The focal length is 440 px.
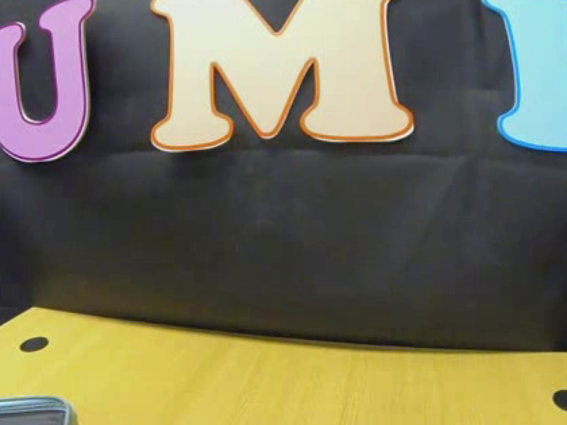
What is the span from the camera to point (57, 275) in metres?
0.683

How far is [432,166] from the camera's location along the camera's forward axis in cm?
53.8

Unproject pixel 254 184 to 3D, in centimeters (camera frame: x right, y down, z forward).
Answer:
(-3.9, -4.4, 58.1)

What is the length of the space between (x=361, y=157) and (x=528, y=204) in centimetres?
23.9

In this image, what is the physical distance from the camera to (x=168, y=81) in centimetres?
57.7

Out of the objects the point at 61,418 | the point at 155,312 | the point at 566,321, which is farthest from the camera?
the point at 155,312

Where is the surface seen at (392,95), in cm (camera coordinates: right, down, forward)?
(14.0, -18.0, 53.7)

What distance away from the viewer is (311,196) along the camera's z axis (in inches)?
22.50

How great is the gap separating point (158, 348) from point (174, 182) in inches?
11.30

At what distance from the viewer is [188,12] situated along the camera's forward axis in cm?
56.4

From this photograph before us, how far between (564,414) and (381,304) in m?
0.314

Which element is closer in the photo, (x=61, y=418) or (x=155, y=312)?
(x=61, y=418)

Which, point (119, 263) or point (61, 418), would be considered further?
point (119, 263)

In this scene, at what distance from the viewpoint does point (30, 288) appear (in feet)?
2.338

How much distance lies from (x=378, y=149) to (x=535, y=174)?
0.218 metres

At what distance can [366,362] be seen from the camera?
0.567 metres

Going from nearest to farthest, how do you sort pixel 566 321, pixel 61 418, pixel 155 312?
1. pixel 61 418
2. pixel 566 321
3. pixel 155 312

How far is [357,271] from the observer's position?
1.914 feet

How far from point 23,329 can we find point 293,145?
1.977ft

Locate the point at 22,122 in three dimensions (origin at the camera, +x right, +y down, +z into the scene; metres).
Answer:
(-0.422, -0.190, 0.604)

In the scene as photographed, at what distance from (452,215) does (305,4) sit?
388 mm

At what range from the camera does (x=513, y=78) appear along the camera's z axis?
504 millimetres
